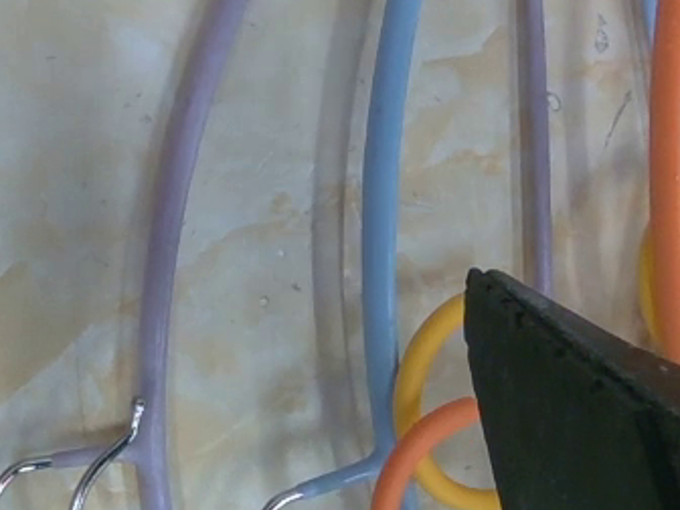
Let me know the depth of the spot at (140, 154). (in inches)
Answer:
8.6 inches
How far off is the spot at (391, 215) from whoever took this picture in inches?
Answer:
8.9 inches
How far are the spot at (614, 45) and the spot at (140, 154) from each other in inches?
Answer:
5.6 inches
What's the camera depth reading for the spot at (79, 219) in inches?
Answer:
8.4 inches
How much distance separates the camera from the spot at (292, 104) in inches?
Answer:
9.1 inches
